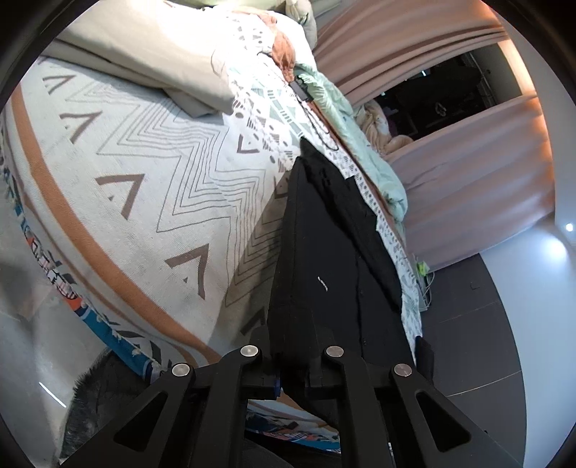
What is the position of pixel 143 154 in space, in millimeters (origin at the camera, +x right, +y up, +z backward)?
(-128, 86, -154)

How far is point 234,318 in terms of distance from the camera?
18.0 centimetres

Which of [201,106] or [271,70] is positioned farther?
[271,70]

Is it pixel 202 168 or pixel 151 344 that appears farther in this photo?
pixel 202 168

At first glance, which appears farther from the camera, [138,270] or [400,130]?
[400,130]

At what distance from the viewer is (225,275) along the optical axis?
19.1 cm

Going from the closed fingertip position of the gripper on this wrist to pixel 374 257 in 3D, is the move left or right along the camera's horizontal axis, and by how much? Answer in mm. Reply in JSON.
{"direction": "right", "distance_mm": 219}

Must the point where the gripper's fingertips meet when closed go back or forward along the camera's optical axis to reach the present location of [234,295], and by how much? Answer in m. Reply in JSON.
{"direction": "forward", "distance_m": 0.059}

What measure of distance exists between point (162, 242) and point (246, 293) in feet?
0.30

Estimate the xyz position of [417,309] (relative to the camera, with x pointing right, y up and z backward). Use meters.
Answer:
(0.677, -0.308, -1.003)

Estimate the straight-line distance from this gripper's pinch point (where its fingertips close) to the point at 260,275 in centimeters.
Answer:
10.3

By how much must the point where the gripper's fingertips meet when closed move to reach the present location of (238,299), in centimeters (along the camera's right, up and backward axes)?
(-4.4, -0.9, -6.3)

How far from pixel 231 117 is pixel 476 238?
242.4cm

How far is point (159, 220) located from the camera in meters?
0.15

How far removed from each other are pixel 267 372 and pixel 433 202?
205.2 cm

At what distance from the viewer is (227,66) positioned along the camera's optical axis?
0.38 meters

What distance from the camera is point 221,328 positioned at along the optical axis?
0.17 m

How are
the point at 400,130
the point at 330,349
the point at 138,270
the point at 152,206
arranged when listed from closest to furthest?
the point at 330,349
the point at 138,270
the point at 152,206
the point at 400,130

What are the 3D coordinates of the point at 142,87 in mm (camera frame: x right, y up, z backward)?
(-170, 190, -163)

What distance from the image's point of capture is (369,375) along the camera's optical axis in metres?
0.07

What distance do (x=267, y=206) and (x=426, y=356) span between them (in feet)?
2.78

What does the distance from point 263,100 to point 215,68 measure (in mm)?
217

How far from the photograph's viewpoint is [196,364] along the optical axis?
0.508ft

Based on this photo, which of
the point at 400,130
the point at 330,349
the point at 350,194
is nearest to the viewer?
the point at 330,349

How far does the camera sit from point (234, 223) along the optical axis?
8.84 inches

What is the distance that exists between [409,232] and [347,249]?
1709mm

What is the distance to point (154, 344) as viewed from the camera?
13.8cm
